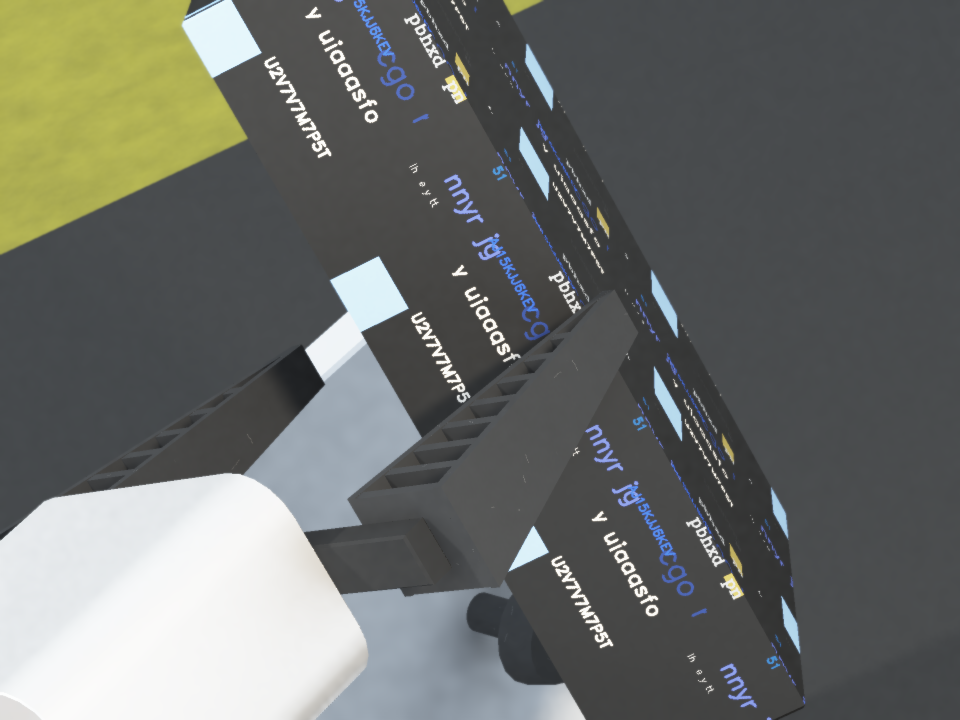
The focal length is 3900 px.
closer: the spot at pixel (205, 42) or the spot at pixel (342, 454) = spot at pixel (205, 42)
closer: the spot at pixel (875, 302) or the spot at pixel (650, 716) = spot at pixel (650, 716)
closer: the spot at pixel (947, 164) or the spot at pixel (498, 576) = spot at pixel (498, 576)
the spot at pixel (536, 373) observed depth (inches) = 27
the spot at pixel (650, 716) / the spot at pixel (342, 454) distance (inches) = 7
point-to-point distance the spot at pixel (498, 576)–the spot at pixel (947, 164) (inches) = 24
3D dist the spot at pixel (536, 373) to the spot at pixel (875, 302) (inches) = 20
